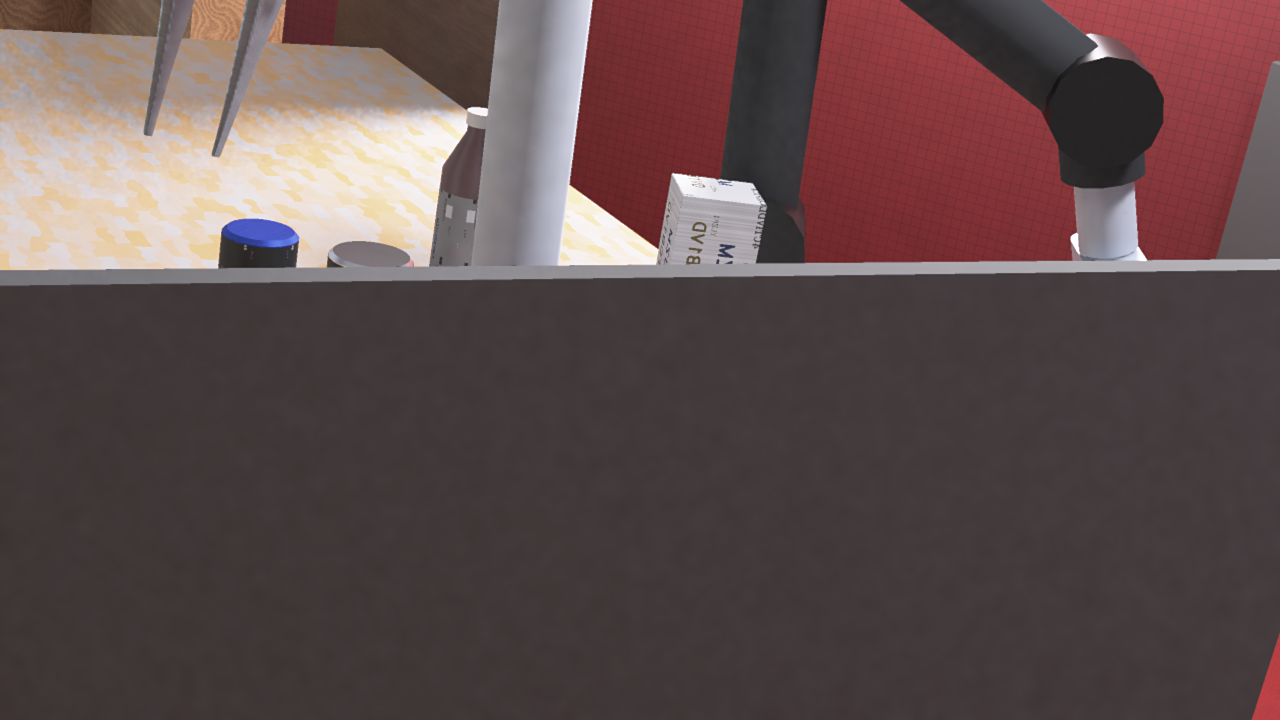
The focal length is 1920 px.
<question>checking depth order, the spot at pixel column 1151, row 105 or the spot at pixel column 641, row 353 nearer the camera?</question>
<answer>the spot at pixel column 641, row 353</answer>
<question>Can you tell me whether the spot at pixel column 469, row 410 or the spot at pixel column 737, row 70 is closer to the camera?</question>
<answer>the spot at pixel column 469, row 410</answer>
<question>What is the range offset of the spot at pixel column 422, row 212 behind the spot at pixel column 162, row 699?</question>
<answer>3.9 feet</answer>
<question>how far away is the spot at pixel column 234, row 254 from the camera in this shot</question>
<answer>5.3 feet</answer>
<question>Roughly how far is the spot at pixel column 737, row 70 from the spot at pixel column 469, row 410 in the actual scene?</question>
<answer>2.6 feet</answer>
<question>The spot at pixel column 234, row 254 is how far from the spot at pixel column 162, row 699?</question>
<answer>2.3 feet</answer>
